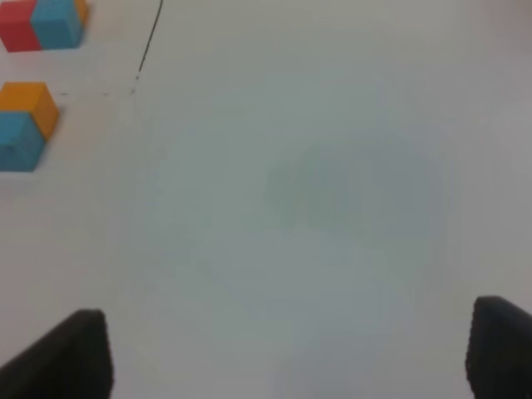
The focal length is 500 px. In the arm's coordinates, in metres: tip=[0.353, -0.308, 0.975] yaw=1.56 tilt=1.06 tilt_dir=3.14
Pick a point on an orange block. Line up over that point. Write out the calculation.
Orange block: pixel (27, 99)
Going straight down, the gripper lands: below the picture
Offset right in the picture ≈ -0.199 m
Offset up in the picture ≈ 0.272 m
Picture right, in the arm's axes = (cos(yaw), sin(yaw)) = (cos(1.56), sin(1.56)) = (0.011, 1.000)
Picture up, in the arm's axes = (-sin(yaw), cos(yaw)) = (-1.000, 0.011)
Move = offset right × picture right + offset up × picture up = -0.199 × (0.011, 1.000) + 0.272 × (-1.000, 0.011) = (-0.274, -0.196) m
Goal = tip + move = (0.353, -0.308) + (-0.274, -0.196) = (0.079, -0.504) m
Distance to move = √((-0.274)² + (-0.196)²) = 0.337 m
Lined up already (within 0.02 m)? 0.337 ≥ 0.02, so no
